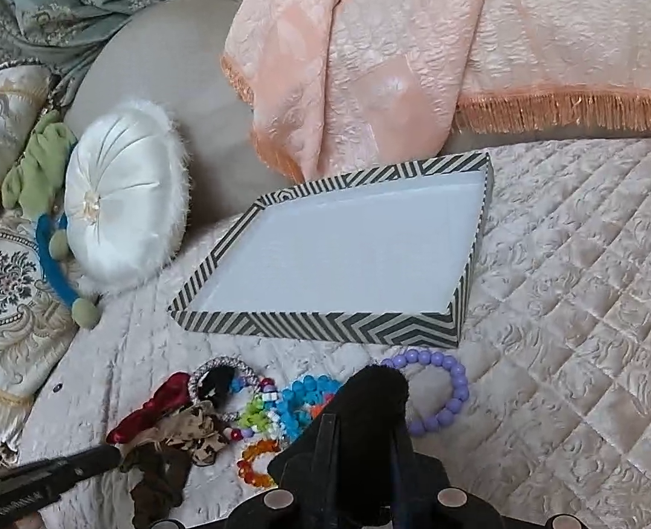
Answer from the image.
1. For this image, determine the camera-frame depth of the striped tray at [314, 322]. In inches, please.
11.1 inches
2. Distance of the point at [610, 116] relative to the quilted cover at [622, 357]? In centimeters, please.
34.5 centimeters
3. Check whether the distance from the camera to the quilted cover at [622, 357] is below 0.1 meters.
no
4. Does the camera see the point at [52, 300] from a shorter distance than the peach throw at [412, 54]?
no
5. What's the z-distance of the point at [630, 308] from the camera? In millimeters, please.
186 millimeters
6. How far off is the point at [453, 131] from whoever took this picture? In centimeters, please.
44.4 centimeters
